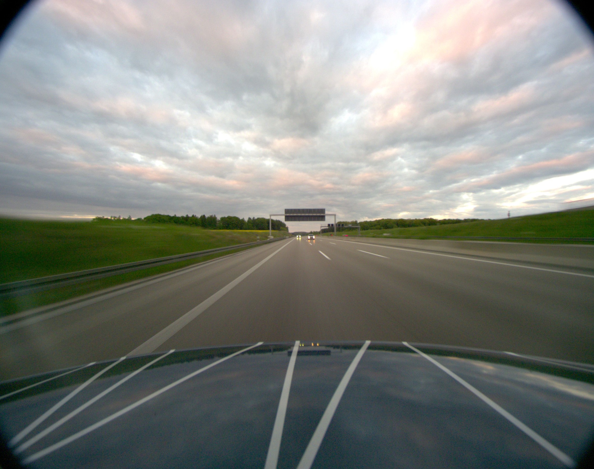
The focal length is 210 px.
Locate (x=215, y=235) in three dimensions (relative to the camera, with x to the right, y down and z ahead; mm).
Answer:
(-9537, -120, 24067)

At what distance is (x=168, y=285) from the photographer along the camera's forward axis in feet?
24.3

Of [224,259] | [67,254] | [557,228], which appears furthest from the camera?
[557,228]

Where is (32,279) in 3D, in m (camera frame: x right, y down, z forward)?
(-8.35, 1.32, 6.55)

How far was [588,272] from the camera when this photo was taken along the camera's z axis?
7.24 metres

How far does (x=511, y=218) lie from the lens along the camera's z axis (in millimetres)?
36467

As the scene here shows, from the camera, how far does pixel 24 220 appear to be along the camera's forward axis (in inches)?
395

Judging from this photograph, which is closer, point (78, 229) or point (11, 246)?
point (11, 246)

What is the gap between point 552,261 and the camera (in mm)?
8407

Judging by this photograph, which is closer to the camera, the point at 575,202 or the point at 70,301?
the point at 70,301

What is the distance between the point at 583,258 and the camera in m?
7.49

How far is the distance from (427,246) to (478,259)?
5.03 meters

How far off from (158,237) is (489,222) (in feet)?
173

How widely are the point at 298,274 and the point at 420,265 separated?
6167 millimetres

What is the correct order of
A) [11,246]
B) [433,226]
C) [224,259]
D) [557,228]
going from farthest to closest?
[433,226] → [557,228] → [224,259] → [11,246]

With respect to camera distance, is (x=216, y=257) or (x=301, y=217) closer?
(x=216, y=257)

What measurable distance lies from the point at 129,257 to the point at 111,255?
86 centimetres

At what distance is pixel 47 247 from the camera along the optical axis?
26.4 feet

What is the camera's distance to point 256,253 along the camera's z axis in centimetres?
1940

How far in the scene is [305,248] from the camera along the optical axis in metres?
24.4

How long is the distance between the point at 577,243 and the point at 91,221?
1757 inches

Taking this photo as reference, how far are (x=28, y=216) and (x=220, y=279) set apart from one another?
11782mm

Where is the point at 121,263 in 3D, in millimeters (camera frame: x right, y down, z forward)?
(-7823, 1173, 9228)
